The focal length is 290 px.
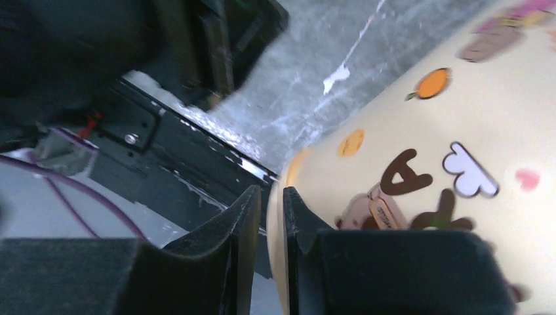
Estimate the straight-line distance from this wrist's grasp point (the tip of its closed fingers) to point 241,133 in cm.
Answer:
17.6

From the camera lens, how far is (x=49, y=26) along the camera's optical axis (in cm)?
8.9

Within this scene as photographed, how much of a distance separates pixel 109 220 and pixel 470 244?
1.341ft

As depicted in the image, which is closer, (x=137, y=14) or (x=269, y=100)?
(x=137, y=14)

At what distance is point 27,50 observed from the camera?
0.288 feet

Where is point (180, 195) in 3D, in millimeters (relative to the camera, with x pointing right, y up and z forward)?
(-121, -47, 335)

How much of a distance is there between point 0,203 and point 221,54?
0.43 metres

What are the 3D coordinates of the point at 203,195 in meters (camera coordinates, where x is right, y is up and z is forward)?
(-0.093, -0.046, 0.332)

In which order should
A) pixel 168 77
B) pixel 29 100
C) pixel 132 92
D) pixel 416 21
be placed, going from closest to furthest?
pixel 29 100 → pixel 168 77 → pixel 416 21 → pixel 132 92

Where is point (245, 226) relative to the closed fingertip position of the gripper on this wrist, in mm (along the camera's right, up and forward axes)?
(-7, -5, -55)

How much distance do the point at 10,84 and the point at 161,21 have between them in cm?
5.2

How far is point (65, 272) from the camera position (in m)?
0.03

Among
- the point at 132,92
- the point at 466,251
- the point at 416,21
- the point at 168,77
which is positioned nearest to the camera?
the point at 466,251

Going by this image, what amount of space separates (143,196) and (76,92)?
26.2cm

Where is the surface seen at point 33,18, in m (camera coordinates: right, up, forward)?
(-0.076, 0.042, 0.086)

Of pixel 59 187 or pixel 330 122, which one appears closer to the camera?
pixel 330 122

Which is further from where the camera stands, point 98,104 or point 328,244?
point 98,104

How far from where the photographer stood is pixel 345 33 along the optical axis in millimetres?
280

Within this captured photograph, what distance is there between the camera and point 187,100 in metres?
0.14

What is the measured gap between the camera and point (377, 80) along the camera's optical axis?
287 millimetres

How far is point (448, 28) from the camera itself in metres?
0.27

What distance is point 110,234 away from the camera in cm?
36.1

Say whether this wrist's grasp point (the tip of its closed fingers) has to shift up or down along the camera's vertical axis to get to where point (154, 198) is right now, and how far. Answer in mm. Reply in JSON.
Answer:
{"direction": "down", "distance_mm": 32}

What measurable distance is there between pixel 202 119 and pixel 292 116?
0.10 metres

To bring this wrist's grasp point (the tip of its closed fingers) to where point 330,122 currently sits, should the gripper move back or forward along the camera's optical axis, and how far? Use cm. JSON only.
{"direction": "forward", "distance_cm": 15.3}

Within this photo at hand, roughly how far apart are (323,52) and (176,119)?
6.88 inches

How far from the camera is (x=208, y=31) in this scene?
0.12 meters
